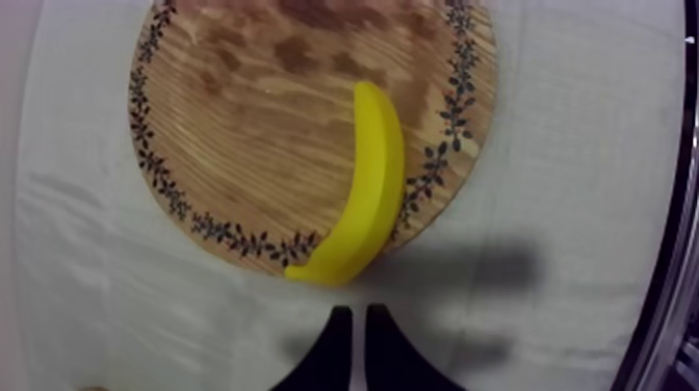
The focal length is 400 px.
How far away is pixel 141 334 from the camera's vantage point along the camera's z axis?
0.993 feet

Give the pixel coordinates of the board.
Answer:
(261,125)

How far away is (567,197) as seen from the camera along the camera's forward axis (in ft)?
0.632

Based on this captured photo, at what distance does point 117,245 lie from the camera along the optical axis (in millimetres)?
297

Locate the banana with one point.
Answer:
(369, 192)

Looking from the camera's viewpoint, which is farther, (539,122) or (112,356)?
(112,356)

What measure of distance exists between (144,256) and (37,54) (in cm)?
26.2

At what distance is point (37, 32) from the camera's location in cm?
30.9

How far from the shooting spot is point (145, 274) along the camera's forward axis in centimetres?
28.9

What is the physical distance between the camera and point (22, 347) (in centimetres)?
38.5

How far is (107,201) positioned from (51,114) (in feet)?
0.412

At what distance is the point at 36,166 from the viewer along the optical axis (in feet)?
1.076

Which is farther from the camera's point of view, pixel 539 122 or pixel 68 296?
pixel 68 296

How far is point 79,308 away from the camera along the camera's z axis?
0.332m

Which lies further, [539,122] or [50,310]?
[50,310]

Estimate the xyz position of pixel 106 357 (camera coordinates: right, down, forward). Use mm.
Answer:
(-245, 160, 329)

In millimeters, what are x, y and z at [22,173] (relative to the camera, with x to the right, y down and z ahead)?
(-366, -29, 340)

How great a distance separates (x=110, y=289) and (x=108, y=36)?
221 mm

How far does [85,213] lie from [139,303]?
97 millimetres
